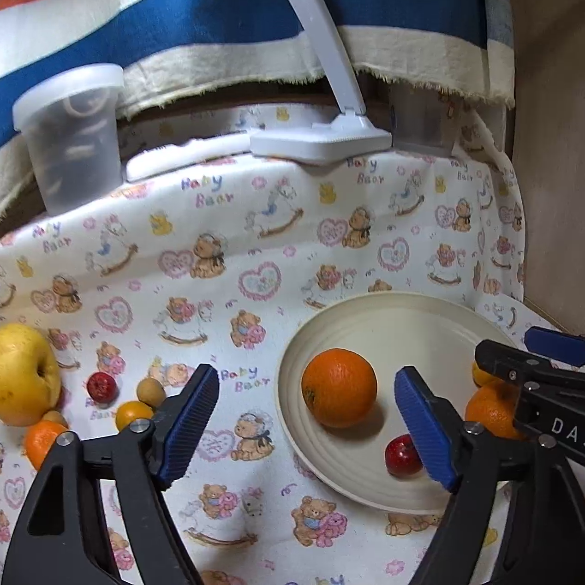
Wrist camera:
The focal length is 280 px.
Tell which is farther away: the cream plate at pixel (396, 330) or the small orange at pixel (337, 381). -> The cream plate
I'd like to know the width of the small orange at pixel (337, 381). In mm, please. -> 45 mm
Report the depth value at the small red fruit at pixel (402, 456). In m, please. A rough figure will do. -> 0.13 m
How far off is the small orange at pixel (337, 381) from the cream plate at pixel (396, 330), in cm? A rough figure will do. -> 11 cm
